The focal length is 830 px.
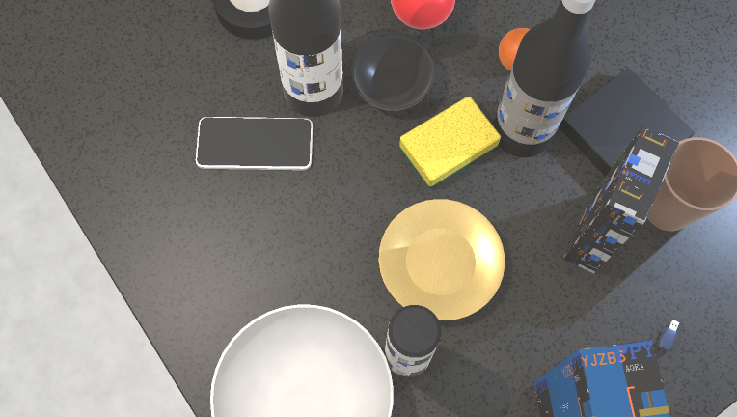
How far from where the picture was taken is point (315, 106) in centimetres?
102.3

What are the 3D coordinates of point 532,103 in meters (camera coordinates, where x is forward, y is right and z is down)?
(0.903, 0.179, -0.114)

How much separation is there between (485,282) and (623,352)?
24.7 centimetres

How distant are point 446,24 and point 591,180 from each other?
0.280m

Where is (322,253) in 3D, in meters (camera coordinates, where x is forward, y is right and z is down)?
(0.988, -0.054, 0.053)

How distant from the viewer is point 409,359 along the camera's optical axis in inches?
32.66

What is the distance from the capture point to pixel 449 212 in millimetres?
993

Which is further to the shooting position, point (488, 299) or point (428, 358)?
point (488, 299)

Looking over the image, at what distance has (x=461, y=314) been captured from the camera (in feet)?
3.109

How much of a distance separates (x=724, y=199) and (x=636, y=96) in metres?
0.181

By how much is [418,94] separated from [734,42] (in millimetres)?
428

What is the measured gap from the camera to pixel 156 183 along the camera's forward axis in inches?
40.02

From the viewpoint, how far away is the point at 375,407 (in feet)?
2.960

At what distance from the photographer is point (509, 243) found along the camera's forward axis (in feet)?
3.262

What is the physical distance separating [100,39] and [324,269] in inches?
16.86

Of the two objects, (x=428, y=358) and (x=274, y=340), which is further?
(x=274, y=340)

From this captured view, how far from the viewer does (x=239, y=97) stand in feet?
3.469

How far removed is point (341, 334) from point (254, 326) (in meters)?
0.097

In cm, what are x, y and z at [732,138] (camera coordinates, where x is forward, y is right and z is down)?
(104.4, 45.8, -8.8)

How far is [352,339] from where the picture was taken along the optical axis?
3.032ft
